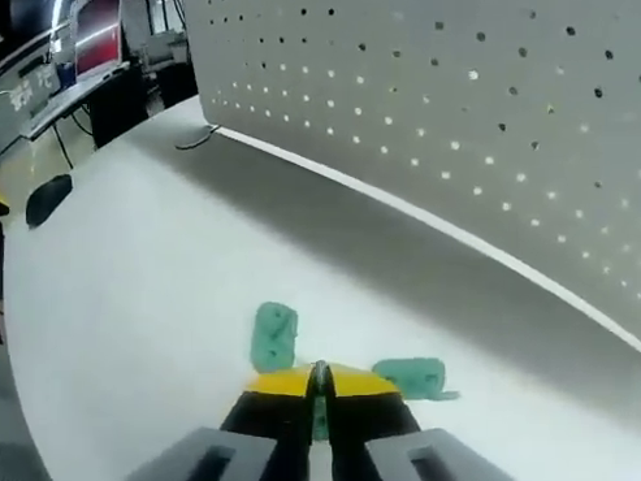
Between point (388,264) and point (277,272), what's the distance, in meters?

about 0.079 meters

What's the depth to point (237,176), in meters?

about 0.266 meters

Could you estimate how far point (245,128) is from the camera, in meters?

about 0.293 meters

How far is it from point (237,176) over to point (332,297), in meters?

about 0.163 meters

Q: distance between point (519,389) and point (245,128), in meters?

about 0.357 meters

how far away is point (483,282) from the camera in this shot
(Unit: meters)

about 0.179 meters

